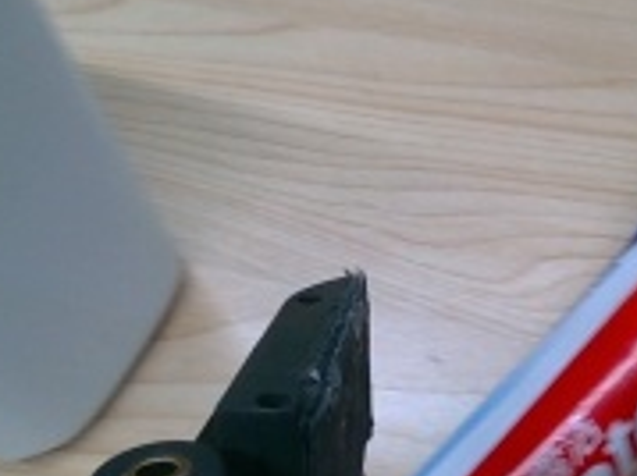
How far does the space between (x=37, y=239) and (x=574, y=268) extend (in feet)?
0.396

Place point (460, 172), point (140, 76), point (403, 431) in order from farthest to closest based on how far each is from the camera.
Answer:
1. point (140, 76)
2. point (460, 172)
3. point (403, 431)

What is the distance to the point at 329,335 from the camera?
92 millimetres

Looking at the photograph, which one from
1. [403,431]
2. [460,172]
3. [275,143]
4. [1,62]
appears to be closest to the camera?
[1,62]

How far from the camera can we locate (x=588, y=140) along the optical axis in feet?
0.699

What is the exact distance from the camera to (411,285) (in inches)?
7.74

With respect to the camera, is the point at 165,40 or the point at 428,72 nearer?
the point at 428,72

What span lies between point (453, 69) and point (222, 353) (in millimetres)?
112

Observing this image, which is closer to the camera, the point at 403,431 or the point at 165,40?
the point at 403,431

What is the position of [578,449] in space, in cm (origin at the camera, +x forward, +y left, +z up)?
(12.1, -4.3, -3.5)

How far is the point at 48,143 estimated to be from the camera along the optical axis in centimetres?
15.6

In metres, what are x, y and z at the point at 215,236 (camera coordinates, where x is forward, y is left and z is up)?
(0.220, 0.027, 0.000)

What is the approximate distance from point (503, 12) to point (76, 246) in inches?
6.12

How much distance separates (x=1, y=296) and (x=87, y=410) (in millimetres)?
41

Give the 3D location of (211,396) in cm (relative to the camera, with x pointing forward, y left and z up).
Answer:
(19.0, 2.5, -3.8)

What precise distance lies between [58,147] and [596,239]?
125mm

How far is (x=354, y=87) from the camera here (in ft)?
0.801

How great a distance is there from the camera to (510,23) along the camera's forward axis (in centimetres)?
24.9

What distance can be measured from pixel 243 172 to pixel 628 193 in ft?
0.355

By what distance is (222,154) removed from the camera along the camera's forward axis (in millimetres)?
238

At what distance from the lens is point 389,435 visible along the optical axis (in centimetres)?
17.4

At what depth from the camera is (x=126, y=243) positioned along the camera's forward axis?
18.6 cm

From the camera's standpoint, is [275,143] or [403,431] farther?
[275,143]
